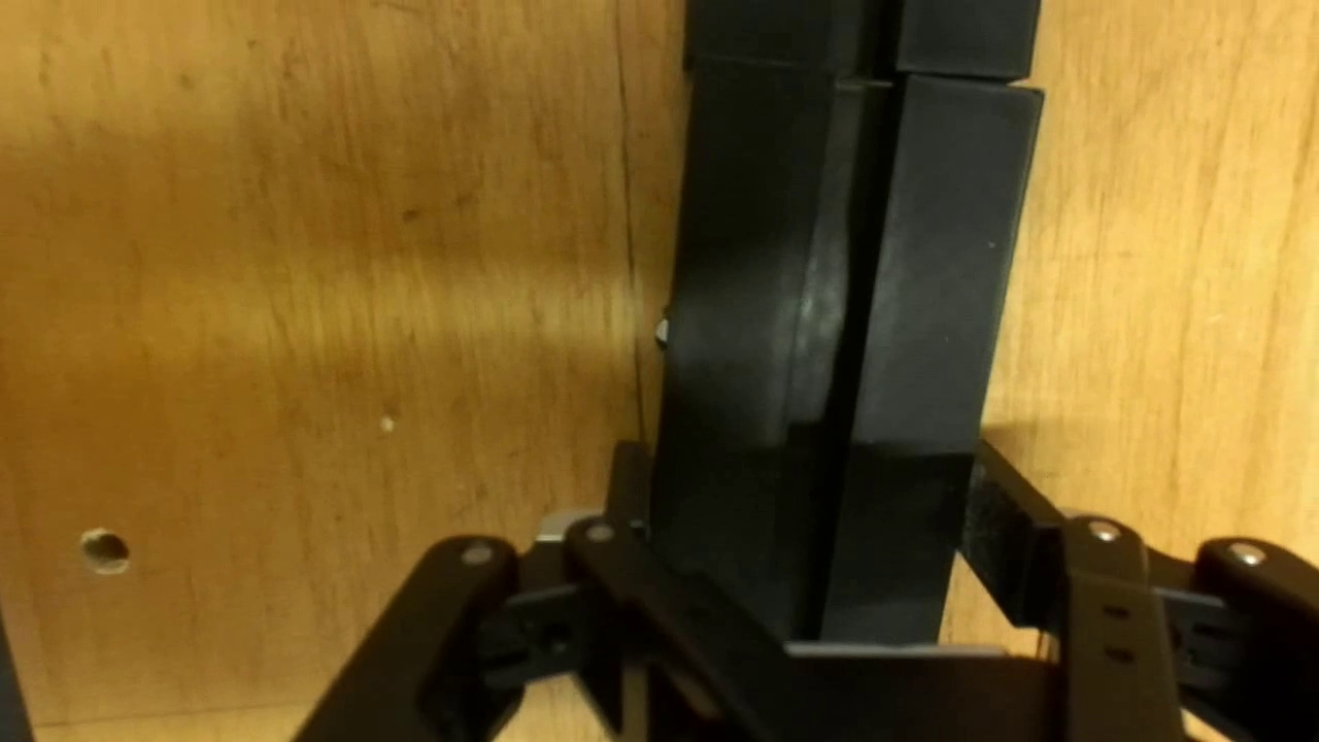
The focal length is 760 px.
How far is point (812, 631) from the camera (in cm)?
16.8
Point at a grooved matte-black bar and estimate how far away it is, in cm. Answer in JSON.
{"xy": [969, 122], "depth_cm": 14.2}
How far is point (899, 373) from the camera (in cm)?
15.2
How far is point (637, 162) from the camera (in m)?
0.153
